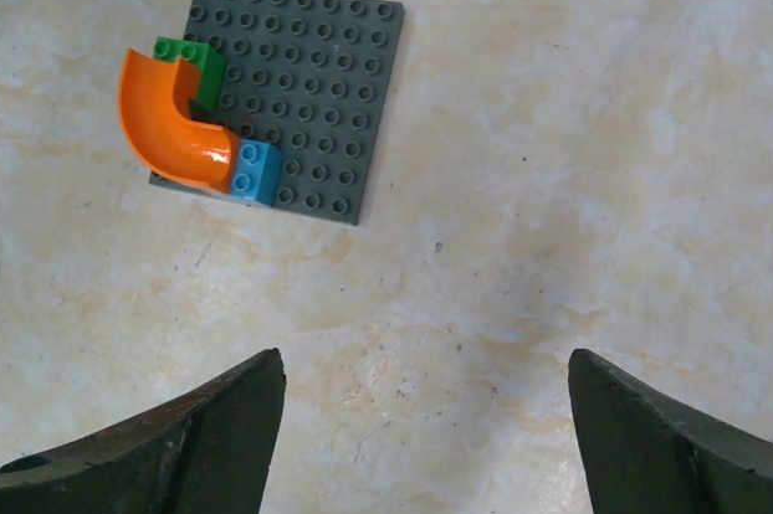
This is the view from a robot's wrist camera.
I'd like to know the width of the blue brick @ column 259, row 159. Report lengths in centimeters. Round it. 2
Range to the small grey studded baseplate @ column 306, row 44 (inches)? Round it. 12
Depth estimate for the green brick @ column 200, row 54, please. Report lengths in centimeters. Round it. 29
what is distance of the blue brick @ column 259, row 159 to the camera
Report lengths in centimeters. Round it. 28
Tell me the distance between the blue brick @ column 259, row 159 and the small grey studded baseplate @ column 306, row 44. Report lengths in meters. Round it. 0.08
